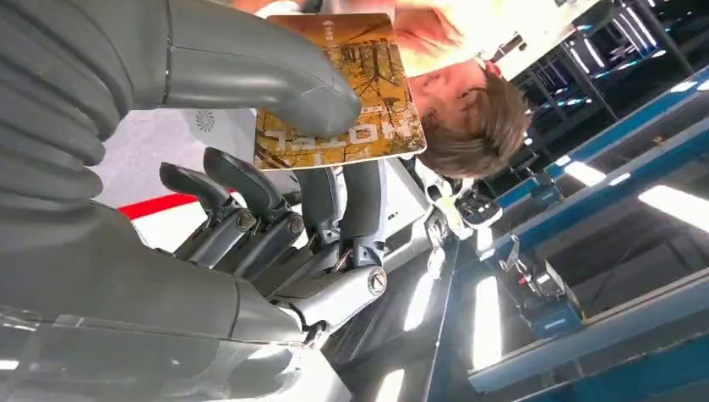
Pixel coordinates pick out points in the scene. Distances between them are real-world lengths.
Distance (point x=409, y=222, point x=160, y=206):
19.4 ft
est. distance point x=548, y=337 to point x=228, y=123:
6.5 ft
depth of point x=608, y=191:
11.1 ft
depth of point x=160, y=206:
3.5 ft
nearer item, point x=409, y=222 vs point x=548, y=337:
point x=548, y=337
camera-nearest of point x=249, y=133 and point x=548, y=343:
point x=249, y=133
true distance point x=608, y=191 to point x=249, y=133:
11.1 ft
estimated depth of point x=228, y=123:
4.7 ft
